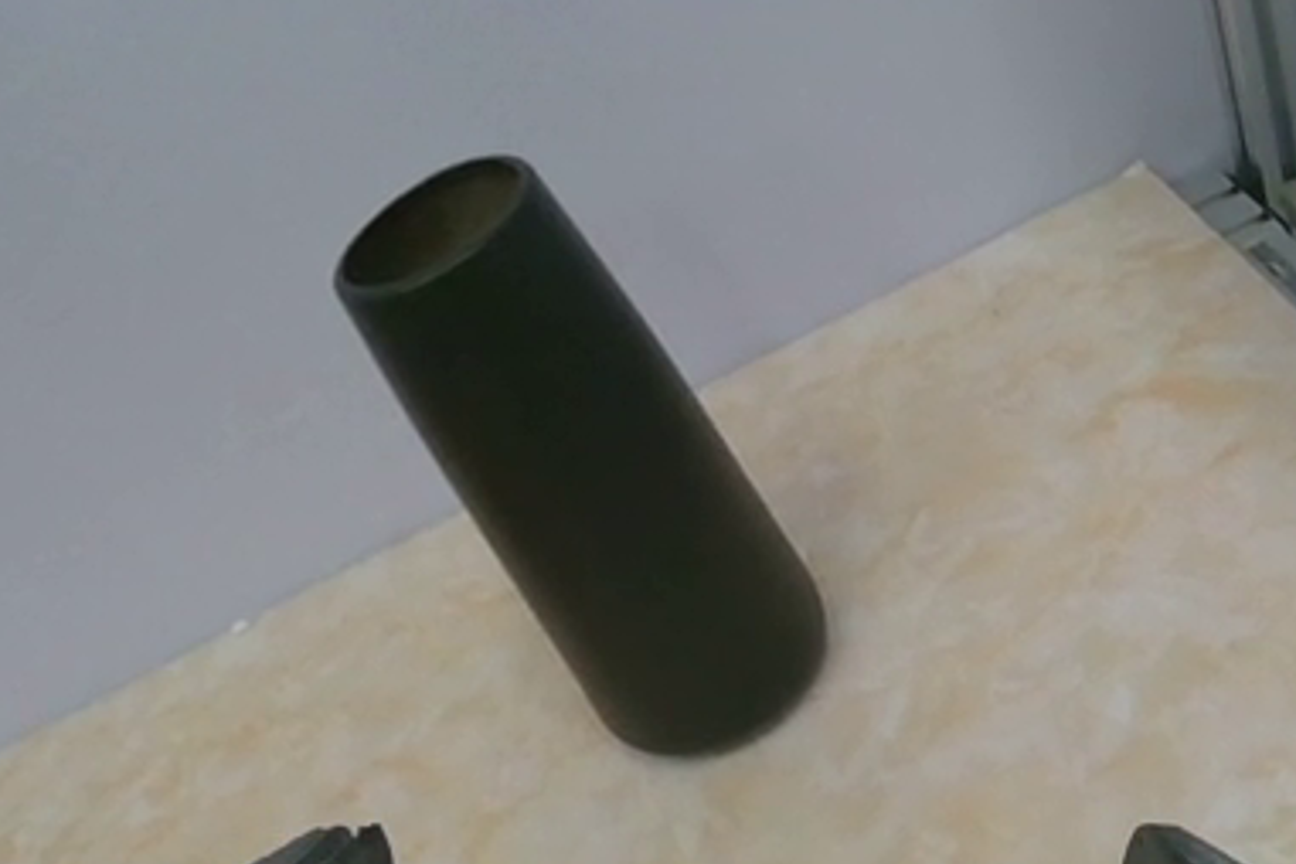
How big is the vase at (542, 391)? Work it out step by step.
Real span: about 22.3 cm
Endpoints: (412, 188), (760, 732)
Apparent span = sqrt((760 - 412)^2 + (732 - 188)^2) = 646 px
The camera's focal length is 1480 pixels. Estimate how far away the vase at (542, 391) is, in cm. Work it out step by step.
Depth = focal length * real span / apparent span = 1480 * 22.3 / 646 = 51.1 cm
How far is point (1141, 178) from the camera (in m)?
0.695
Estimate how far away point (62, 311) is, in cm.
62.9
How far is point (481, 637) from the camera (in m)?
0.659
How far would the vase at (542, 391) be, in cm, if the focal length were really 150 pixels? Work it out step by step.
Depth = focal length * real span / apparent span = 150 * 22.3 / 646 = 5.2 cm
